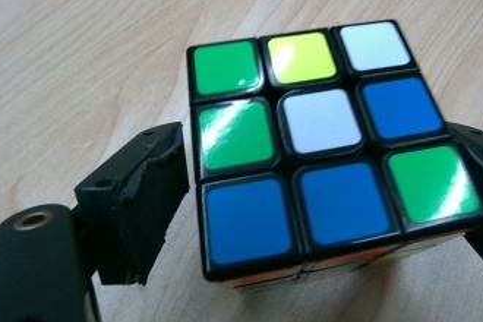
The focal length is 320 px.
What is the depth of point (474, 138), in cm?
8.2
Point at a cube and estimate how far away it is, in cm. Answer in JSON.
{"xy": [321, 141], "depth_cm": 7.0}
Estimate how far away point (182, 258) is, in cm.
10.9
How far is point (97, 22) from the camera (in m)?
0.16
